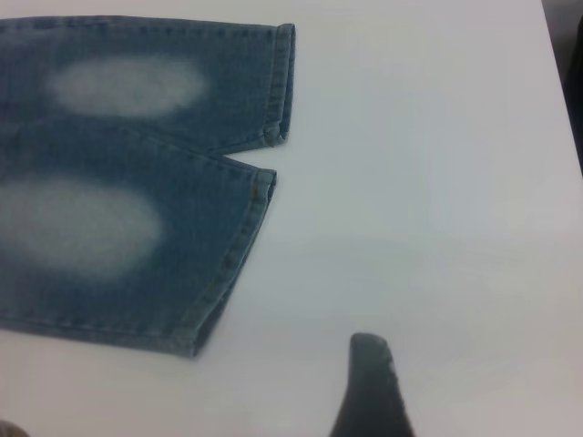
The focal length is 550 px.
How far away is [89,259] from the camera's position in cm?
48.5

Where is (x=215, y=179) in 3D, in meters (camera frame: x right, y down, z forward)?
(-0.066, -0.040, 0.514)

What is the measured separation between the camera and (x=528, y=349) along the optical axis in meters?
0.404

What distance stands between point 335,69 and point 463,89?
12.9 centimetres

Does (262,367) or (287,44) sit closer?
(262,367)

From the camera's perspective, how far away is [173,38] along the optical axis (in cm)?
61.8

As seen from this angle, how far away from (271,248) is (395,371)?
143 millimetres

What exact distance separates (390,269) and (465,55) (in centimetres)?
26.1

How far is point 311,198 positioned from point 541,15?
13.08 inches

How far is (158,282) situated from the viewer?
46.3 centimetres

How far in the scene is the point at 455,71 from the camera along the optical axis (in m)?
0.560

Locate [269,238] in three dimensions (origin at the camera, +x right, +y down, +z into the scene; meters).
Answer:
(-0.015, 0.014, 0.476)

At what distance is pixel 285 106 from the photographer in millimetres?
553

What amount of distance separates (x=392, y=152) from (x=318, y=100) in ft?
0.322

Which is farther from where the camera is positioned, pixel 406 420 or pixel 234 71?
pixel 234 71

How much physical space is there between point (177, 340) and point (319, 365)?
4.37 inches

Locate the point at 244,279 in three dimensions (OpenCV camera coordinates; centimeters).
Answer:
(-3.5, 4.6, 45.7)

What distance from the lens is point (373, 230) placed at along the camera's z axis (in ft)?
1.541

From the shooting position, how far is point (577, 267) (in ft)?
1.425

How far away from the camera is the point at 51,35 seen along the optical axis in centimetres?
63.1
